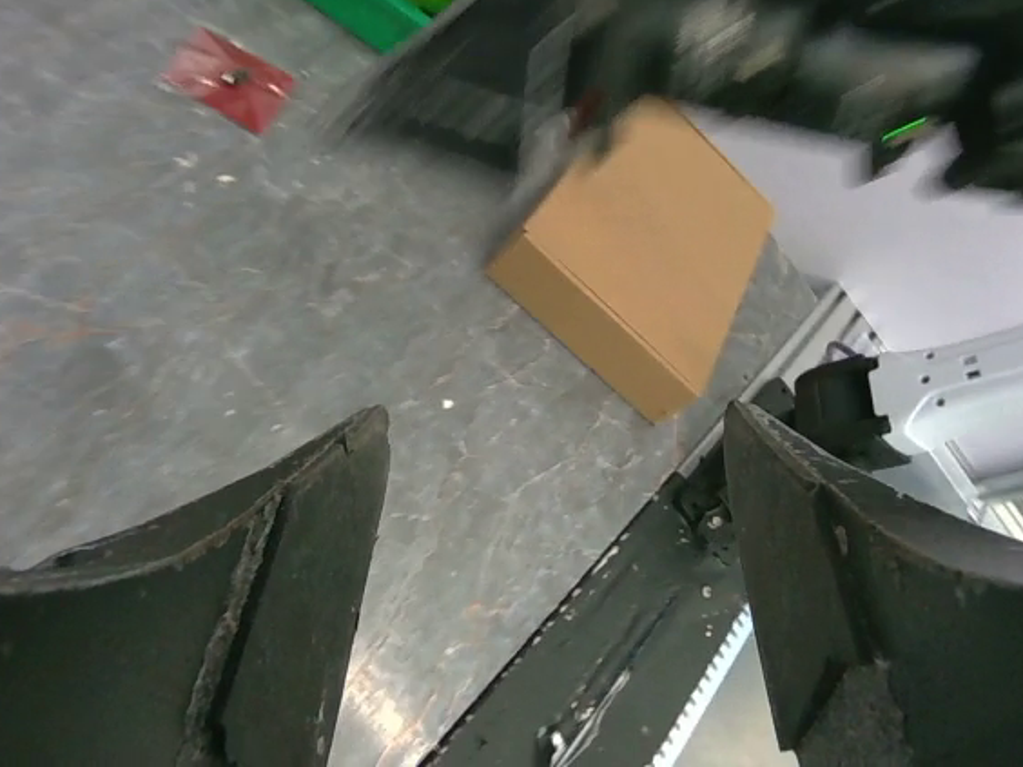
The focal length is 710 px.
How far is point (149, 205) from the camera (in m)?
0.419
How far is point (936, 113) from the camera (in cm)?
23.2
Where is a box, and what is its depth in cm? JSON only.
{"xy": [632, 260], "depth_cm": 54.7}
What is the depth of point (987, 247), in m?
0.718
